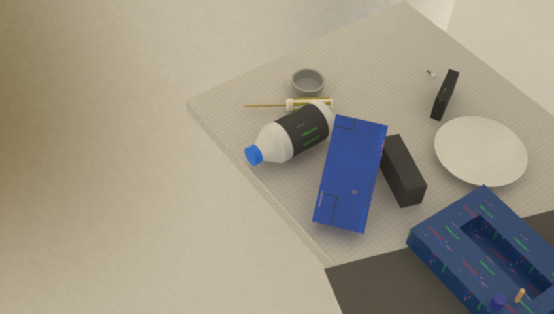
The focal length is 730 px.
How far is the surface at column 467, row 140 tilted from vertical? around 90°
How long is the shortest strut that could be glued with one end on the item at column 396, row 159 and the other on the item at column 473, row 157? around 5.6 cm
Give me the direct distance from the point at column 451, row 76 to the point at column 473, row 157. around 14.9 cm
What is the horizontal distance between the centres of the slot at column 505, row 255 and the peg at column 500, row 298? around 8.1 cm
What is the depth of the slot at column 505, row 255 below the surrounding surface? around 2.8 cm
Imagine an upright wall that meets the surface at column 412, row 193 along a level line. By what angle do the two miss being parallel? around 0°
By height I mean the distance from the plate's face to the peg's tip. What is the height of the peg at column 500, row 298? around 1.5 cm
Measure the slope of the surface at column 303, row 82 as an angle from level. around 1°
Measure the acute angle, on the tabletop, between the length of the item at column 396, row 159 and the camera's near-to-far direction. around 21°
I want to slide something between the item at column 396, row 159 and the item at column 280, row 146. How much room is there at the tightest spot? around 6.8 cm
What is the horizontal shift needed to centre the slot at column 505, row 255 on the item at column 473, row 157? around 21.3 cm
